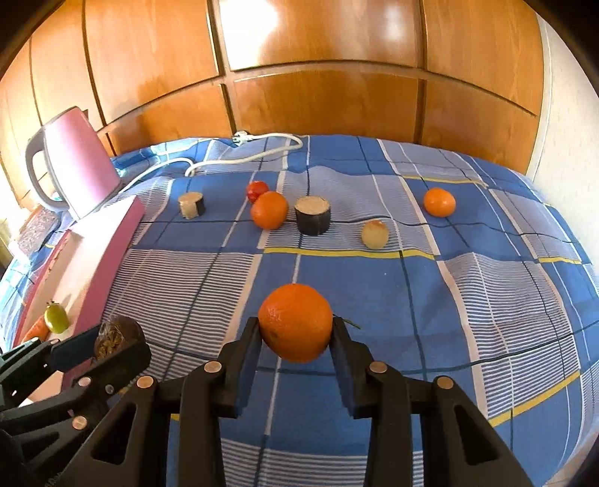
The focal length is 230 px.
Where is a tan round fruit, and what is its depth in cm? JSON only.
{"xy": [374, 233], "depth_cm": 19.2}
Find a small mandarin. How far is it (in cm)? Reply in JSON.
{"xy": [439, 202], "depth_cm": 21.1}
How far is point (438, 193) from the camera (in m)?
0.213
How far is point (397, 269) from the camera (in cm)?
18.1
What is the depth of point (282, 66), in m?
0.315
